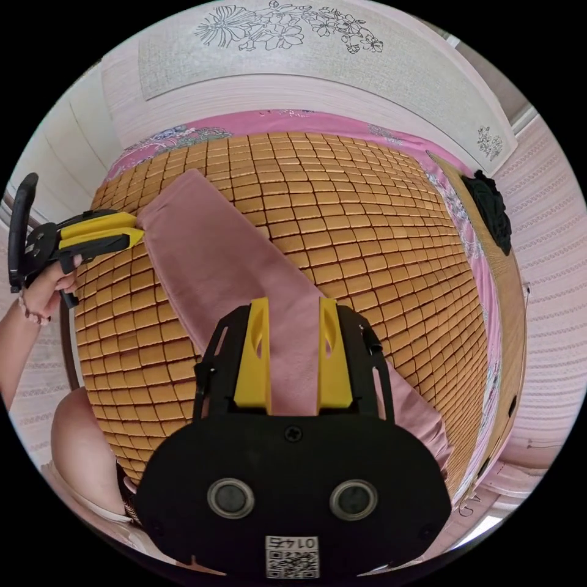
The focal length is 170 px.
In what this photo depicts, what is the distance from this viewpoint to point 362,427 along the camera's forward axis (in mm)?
45

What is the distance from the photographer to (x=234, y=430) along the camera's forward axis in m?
0.044

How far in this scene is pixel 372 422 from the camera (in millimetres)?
46

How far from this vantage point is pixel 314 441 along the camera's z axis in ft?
0.138

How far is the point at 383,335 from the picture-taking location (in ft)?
0.735

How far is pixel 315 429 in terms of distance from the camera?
4.5cm

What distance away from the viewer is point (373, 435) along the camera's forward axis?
0.042m

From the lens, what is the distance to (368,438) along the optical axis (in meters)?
0.041
